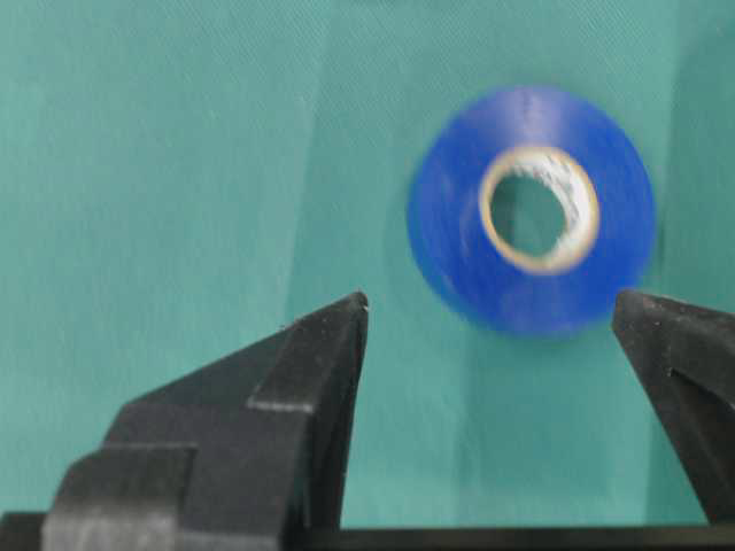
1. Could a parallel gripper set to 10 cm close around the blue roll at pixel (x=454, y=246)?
yes
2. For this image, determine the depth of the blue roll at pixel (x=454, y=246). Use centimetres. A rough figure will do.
It's about 22 cm away.
